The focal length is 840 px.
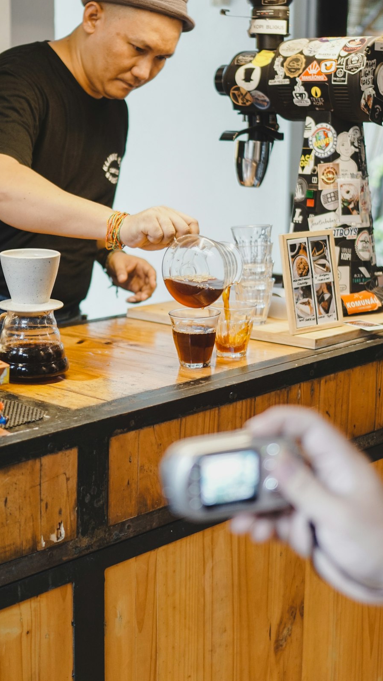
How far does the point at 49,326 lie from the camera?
1585mm

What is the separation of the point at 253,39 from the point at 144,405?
341 cm

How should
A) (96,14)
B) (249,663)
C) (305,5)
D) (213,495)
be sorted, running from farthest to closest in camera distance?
1. (305,5)
2. (96,14)
3. (249,663)
4. (213,495)

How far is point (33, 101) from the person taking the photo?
215 centimetres

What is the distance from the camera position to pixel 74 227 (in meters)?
1.81

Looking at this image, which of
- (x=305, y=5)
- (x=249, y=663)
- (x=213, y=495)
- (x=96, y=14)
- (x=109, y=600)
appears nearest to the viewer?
(x=213, y=495)

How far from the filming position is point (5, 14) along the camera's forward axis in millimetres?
2645

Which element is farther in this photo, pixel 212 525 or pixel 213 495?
pixel 212 525

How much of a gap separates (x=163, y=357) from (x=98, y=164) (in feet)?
2.92

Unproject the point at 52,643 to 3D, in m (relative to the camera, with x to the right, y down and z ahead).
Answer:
(-0.23, 0.49, 1.37)

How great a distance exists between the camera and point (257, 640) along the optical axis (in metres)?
1.78

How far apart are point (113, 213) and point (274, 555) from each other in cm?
81

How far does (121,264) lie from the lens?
2.37 meters

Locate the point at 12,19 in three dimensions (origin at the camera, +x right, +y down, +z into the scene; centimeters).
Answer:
(-58, -104, 270)

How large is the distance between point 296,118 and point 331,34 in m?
1.08

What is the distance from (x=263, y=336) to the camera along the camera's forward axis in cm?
198

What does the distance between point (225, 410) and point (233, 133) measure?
3.15ft

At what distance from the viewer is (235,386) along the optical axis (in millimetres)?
1605

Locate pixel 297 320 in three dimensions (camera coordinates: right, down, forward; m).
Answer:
(0.25, -0.05, 1.95)

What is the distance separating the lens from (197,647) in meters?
1.64

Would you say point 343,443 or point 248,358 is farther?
point 248,358

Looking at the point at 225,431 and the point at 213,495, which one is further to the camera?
the point at 225,431

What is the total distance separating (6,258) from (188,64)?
2.75m
